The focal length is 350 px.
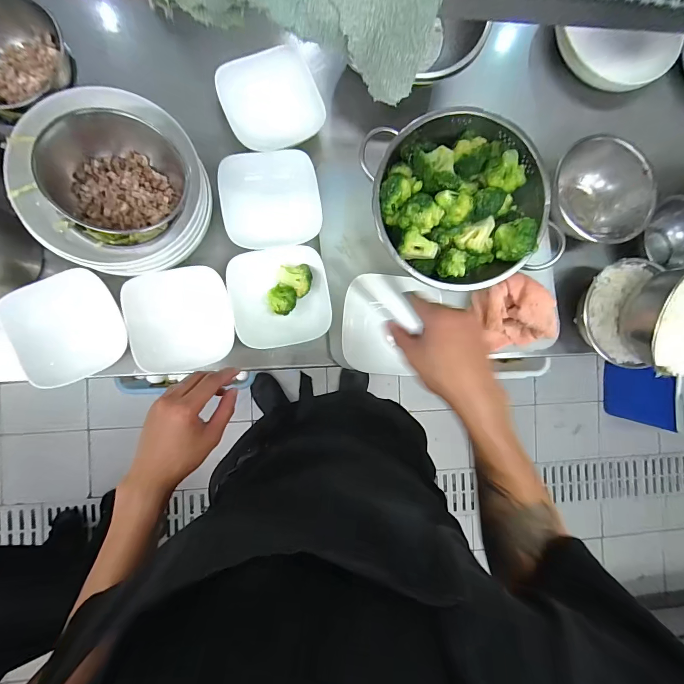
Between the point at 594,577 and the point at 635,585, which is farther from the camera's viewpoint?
the point at 635,585

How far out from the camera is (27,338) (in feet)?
1.629

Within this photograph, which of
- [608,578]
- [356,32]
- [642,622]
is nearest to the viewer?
[356,32]

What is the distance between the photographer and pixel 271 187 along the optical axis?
0.524 meters

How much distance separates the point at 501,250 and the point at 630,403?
1387mm

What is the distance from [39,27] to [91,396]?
1.276m

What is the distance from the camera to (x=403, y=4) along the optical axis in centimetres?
18.0

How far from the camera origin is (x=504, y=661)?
0.157 metres

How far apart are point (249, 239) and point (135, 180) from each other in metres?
0.159

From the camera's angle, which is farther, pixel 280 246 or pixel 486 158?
pixel 280 246

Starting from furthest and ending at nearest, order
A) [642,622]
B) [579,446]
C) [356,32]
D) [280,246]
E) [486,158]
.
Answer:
[579,446] > [280,246] > [486,158] > [642,622] > [356,32]

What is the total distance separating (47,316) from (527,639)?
25.84 inches

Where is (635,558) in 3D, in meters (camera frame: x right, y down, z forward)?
(1.400, 1.034, 1.647)

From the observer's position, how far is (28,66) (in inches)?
19.80

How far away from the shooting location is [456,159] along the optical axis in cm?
45.8

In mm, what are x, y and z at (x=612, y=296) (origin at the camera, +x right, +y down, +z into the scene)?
(433, -72, 552)

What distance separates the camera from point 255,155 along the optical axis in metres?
0.520

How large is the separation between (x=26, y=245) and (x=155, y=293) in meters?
0.198

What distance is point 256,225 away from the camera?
52.9cm

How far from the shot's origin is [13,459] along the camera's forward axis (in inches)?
52.84

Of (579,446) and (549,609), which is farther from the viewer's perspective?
(579,446)

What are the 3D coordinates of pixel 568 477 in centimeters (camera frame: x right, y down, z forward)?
(105.7, 63.1, 161.2)

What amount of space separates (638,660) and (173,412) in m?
0.410
